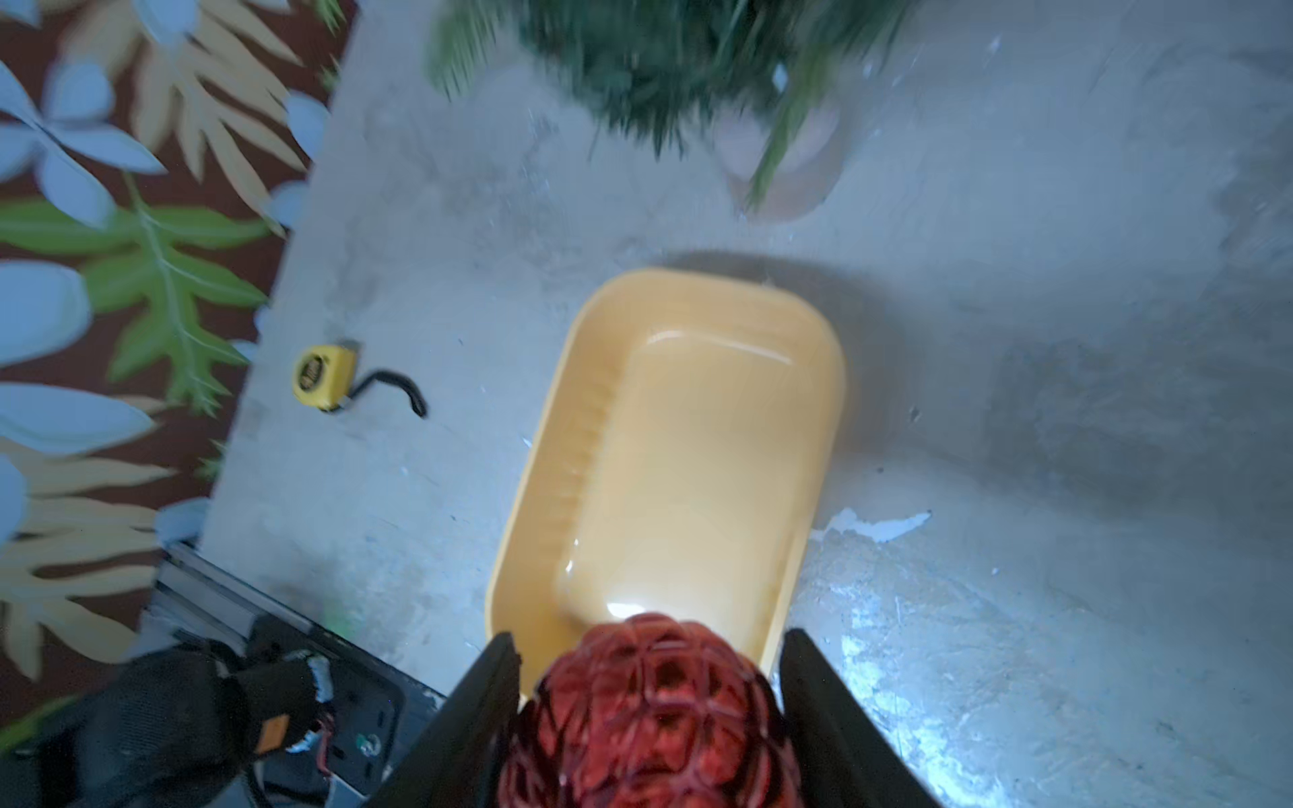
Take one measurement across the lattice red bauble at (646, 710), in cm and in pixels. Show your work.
True size ≈ 4.3 cm
Opposite edges: (523, 710), (778, 710)
Apparent size = 778 - 523 = 255 px
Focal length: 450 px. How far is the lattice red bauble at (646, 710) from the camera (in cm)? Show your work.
Depth = focal length * true size / apparent size = 450 * 4.3 / 255 = 7.6 cm
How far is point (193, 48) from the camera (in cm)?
50.1
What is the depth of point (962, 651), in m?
0.235
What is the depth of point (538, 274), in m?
0.391
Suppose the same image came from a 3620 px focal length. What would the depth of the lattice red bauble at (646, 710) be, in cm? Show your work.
Depth = focal length * true size / apparent size = 3620 * 4.3 / 255 = 61.0 cm
